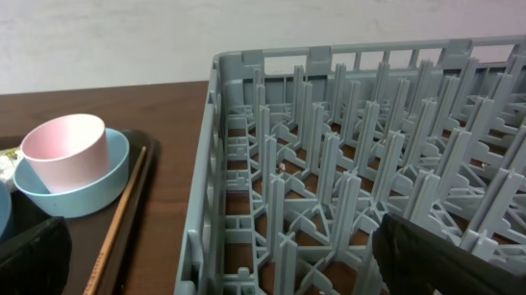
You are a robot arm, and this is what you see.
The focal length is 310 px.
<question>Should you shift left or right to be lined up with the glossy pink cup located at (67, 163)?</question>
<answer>Going by the photo, left.</answer>
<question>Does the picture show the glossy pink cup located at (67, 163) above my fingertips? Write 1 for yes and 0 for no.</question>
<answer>1.</answer>
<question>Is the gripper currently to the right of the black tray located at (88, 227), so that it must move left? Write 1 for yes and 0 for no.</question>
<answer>1</answer>
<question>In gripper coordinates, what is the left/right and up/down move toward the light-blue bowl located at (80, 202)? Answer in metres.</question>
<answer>Go 0.132 metres to the left and 0.116 metres down.</answer>
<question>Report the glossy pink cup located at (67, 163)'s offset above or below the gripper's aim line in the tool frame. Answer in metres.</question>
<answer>For the arm to point straight at the glossy pink cup located at (67, 163), its up/down shift in the gripper frame is 0.067 metres down.</answer>
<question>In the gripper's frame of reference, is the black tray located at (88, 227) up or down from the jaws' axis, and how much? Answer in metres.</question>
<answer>The up/down move of the end effector in its own frame that lines it up with the black tray located at (88, 227) is 0.146 metres down.</answer>
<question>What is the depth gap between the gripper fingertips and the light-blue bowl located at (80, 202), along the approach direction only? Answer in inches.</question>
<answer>6.6 inches forward.</answer>
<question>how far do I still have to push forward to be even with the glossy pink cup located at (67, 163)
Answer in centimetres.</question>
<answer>15.7 centimetres ahead.</answer>
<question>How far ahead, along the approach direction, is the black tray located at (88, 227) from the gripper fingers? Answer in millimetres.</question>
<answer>Looks like 167 millimetres.</answer>
